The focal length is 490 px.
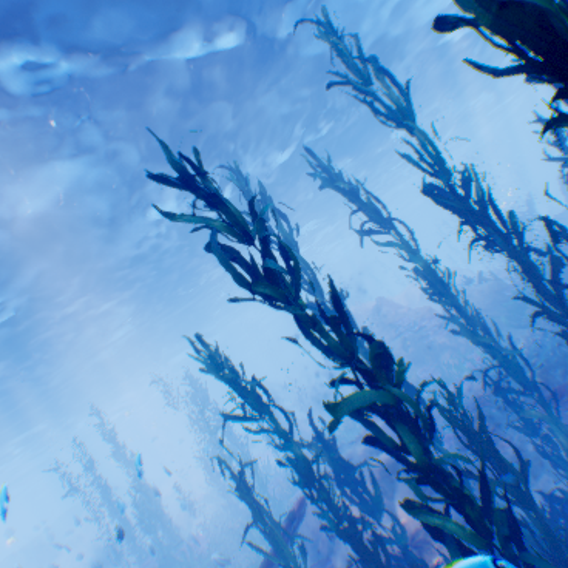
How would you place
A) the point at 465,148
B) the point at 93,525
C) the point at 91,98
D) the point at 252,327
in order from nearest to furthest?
the point at 91,98
the point at 93,525
the point at 465,148
the point at 252,327

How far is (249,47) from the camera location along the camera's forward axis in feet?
45.6

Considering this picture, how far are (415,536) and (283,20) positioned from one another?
1331 centimetres

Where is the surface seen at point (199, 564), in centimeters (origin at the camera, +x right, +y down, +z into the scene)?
(-294, 950, 1797)

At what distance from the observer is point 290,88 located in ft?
58.5

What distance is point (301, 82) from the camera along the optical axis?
58.9ft

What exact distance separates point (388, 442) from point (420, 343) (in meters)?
18.4

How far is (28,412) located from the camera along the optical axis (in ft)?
111

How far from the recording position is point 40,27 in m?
8.99

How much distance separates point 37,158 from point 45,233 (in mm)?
3993

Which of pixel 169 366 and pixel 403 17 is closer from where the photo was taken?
pixel 403 17

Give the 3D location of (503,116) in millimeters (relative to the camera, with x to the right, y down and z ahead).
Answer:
(26675, -20663, 59292)

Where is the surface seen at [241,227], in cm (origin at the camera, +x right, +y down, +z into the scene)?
(-38, -52, 432)

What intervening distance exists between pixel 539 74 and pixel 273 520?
7.21 meters

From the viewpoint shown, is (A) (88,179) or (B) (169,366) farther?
(B) (169,366)

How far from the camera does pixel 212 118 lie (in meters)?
16.0

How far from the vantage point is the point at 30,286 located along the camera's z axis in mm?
18079

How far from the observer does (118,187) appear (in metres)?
16.0

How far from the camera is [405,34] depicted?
20.2 meters

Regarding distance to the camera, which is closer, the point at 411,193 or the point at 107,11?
the point at 107,11

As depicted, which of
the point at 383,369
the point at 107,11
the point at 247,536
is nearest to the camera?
the point at 383,369

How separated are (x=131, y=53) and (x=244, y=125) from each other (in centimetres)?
722

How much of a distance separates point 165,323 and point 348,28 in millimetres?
26292
